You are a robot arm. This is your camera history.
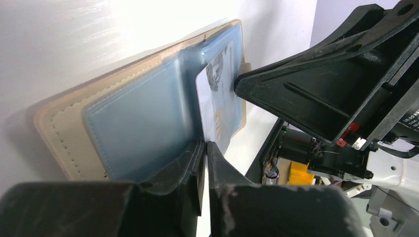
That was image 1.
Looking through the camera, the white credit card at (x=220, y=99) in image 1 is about 15.2 cm away.
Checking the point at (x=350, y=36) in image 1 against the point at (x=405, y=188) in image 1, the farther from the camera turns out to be the point at (x=405, y=188) in image 1.
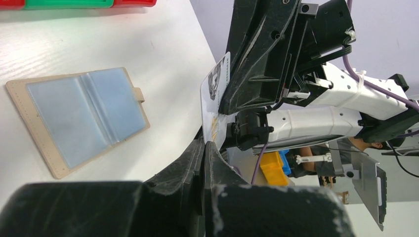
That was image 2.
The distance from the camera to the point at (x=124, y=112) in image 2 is 31.0 cm.
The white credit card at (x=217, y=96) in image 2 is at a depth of 15.2 cm.
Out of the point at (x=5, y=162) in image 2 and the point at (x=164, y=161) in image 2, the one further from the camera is the point at (x=164, y=161) in image 2.
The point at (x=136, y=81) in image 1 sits 9.8 cm from the camera.
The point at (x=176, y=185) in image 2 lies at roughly 7.2 cm from the camera.
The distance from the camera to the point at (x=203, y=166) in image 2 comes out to 10.8 cm.
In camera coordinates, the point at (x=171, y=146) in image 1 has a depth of 13.0 cm.
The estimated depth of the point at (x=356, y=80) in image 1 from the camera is 14.5 cm.
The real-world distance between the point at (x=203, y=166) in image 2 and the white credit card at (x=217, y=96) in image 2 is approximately 6.0 cm.
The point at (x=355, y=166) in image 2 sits 79.9 cm from the camera.
